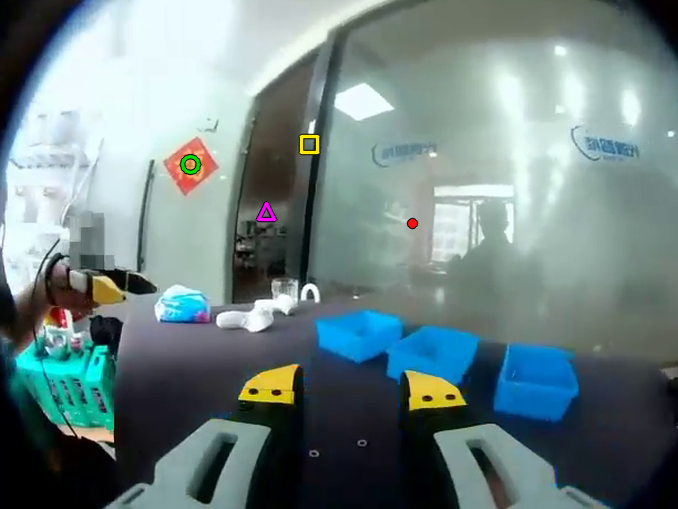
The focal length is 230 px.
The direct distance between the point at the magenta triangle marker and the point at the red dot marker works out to 1026 millimetres.
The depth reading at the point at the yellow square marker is 951 millimetres.
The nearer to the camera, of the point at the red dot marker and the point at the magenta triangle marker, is the point at the red dot marker.
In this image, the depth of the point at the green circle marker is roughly 1374 millimetres.
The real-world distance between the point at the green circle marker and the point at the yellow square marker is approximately 1067 millimetres.
